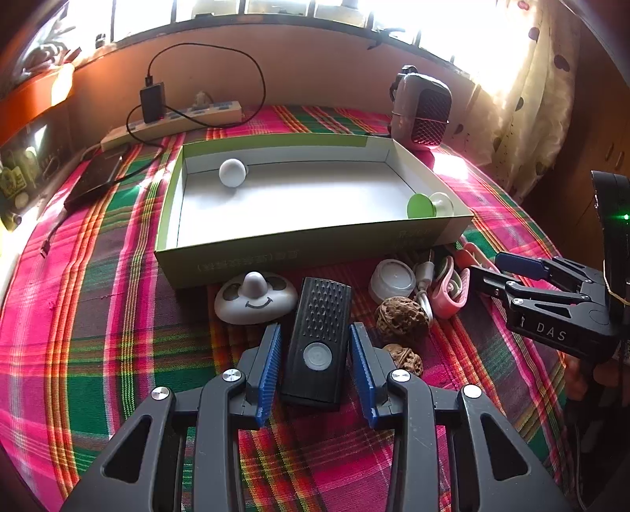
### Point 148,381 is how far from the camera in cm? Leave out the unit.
9.7

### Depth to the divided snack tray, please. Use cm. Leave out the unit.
Can't see any divided snack tray

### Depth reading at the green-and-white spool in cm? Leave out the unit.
17.9

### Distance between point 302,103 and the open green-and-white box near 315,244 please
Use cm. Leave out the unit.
46.6

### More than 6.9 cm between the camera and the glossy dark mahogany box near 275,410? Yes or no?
Not found

